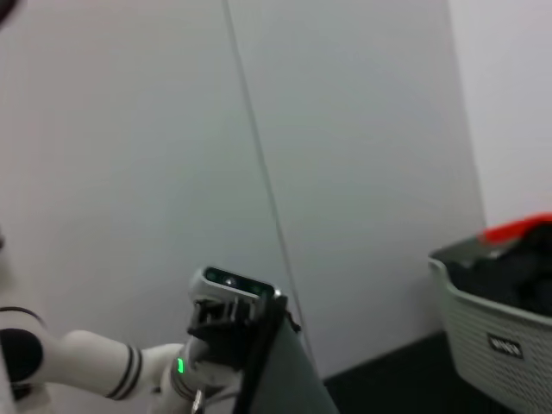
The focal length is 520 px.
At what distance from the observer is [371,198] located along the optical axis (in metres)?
0.89

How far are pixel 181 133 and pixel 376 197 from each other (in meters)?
0.34

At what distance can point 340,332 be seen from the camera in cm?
87.4

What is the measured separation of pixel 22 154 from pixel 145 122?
0.551 feet

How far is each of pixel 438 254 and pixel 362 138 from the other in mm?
238

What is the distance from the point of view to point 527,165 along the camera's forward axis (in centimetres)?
86.3

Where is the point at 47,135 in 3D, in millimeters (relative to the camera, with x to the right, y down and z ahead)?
(-322, -100, 724)

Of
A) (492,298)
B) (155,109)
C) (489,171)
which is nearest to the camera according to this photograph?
(492,298)

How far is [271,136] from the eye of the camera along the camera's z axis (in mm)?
827

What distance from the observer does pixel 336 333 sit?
0.87 m

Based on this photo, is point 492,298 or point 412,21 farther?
point 412,21

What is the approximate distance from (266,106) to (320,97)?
93mm

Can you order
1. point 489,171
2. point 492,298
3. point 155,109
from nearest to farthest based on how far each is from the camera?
1. point 492,298
2. point 155,109
3. point 489,171

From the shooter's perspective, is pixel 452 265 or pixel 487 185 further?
pixel 487 185

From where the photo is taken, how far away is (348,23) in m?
0.86

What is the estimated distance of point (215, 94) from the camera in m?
0.80

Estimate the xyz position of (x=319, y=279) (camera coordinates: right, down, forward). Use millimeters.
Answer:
(62, 117, 860)

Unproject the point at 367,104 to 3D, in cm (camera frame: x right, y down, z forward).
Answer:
(14.5, -17.5, 88.0)

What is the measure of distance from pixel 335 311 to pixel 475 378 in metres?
0.24

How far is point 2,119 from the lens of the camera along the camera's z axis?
2.317 feet

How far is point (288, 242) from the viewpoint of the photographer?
840 mm

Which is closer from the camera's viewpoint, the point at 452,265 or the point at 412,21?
the point at 452,265

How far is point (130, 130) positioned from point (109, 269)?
7.97 inches
